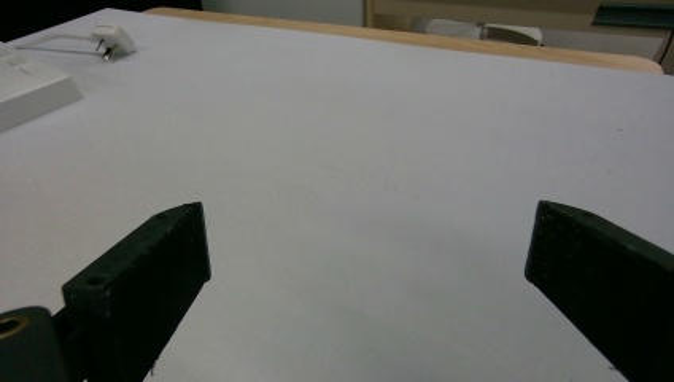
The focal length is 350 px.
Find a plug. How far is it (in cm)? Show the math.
Pixel: (118, 43)
Edge pixels: (98, 44), (125, 35)
Size in the image = sqrt((125 - 98)**2 + (44 - 35)**2) = 28 px
Real size ~ 3.5 cm
Depth = focal length * real size / size in the image = 350 * 3.5 / 28 = 43.8 cm
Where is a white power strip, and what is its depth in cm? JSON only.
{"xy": [38, 89], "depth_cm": 31.9}
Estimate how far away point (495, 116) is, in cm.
27.3
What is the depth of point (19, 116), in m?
0.314
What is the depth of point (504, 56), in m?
0.353
